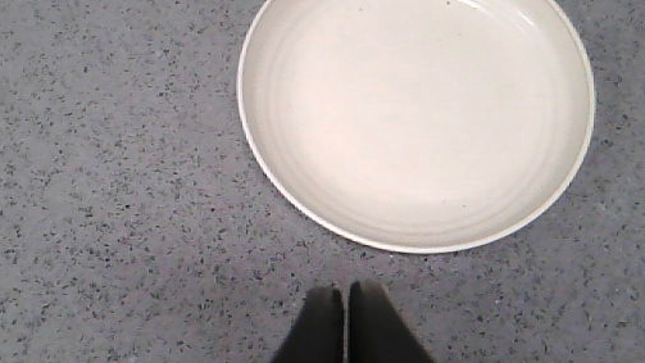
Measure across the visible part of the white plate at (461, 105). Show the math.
Real size: about 19.3 cm
Endpoints: (242, 51), (589, 138)
Size in the image = sqrt((589 - 242)^2 + (138 - 51)^2) = 358 px
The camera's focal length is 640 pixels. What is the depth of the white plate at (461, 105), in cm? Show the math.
Distance from the camera = focal length * real size / size in the image = 640 * 19.3 / 358 = 34.5 cm
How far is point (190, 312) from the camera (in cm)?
32.7
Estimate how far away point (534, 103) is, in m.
0.366
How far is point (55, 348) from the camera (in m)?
0.320
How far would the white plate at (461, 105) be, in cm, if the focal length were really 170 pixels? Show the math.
Distance from the camera = focal length * real size / size in the image = 170 * 19.3 / 358 = 9.2 cm
